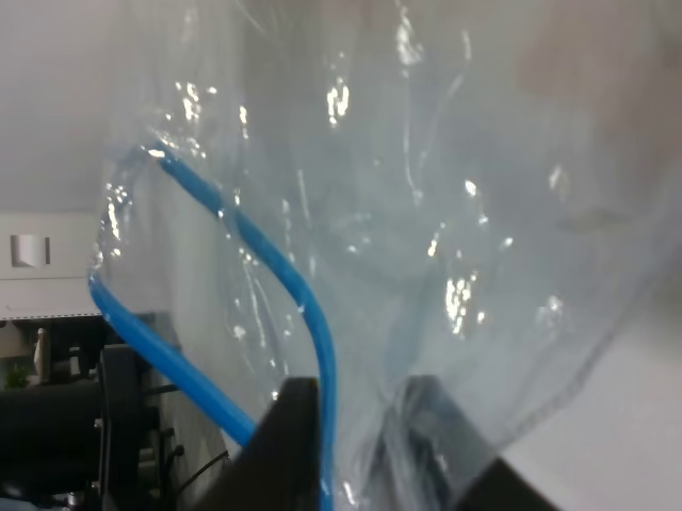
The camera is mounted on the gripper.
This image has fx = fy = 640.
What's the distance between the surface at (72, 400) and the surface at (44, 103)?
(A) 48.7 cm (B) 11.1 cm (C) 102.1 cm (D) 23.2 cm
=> A
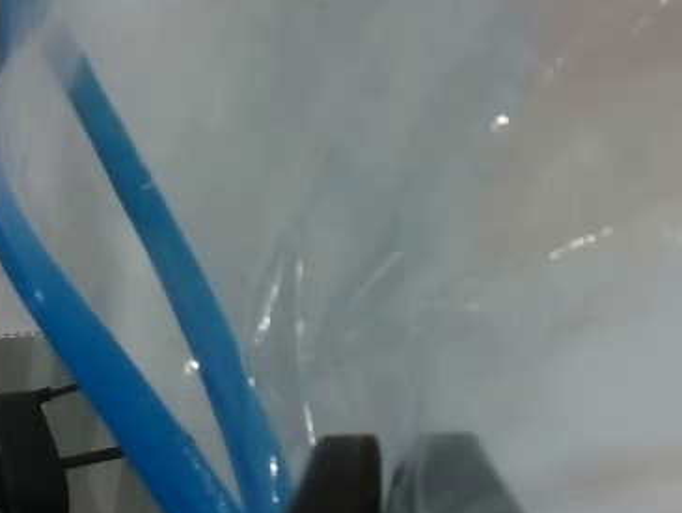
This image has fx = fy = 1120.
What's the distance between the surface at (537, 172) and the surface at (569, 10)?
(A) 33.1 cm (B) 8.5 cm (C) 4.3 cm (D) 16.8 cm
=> C
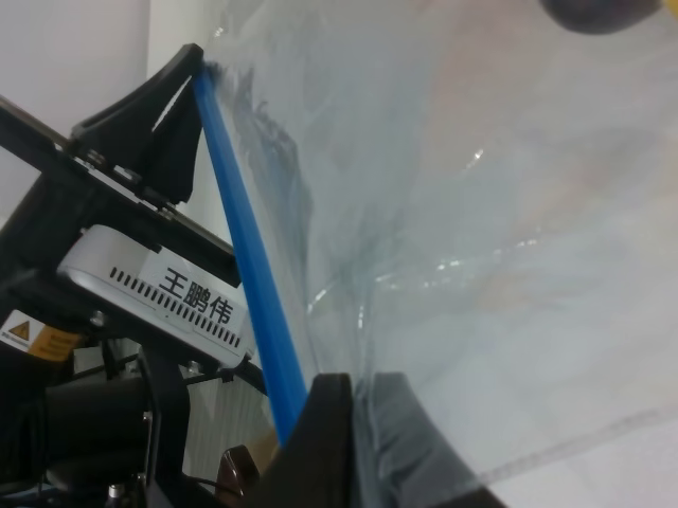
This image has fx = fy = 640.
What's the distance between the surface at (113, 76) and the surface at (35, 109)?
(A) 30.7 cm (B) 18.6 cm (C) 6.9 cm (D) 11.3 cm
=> D
